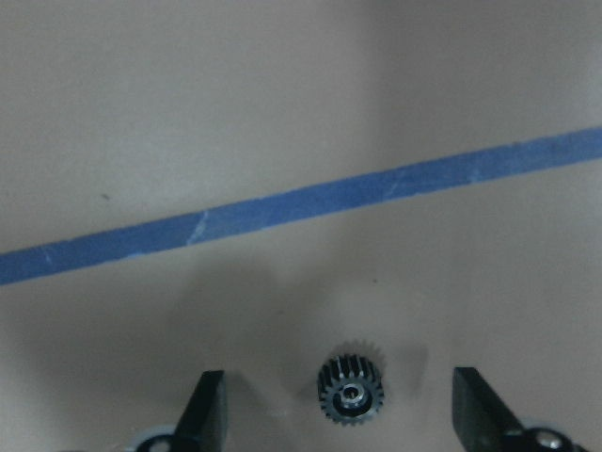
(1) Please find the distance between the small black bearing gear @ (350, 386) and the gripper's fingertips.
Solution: 13 mm
